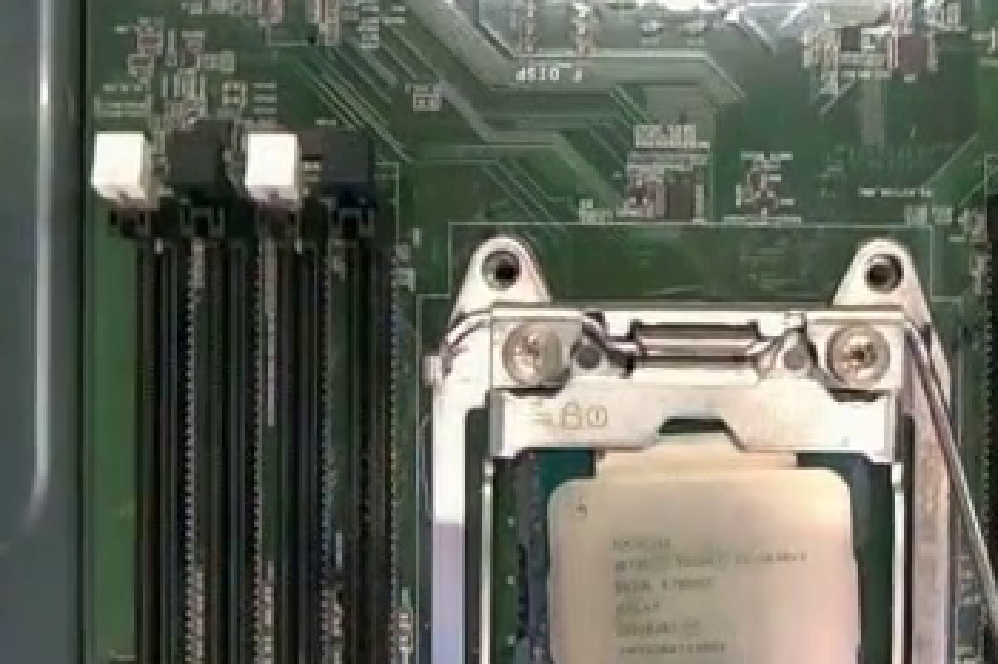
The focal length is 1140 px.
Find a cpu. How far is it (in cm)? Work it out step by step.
Position in the image: (702, 597)
Edges: (548, 601), (859, 601)
Size in the image = 859 - 548 = 311 px
True size ≈ 4.4 cm
Distance from the camera = focal length × true size / size in the image = 1140 × 4.4 / 311 = 16.1 cm
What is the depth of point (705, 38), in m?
0.167
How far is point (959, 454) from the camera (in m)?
0.164
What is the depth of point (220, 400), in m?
0.165
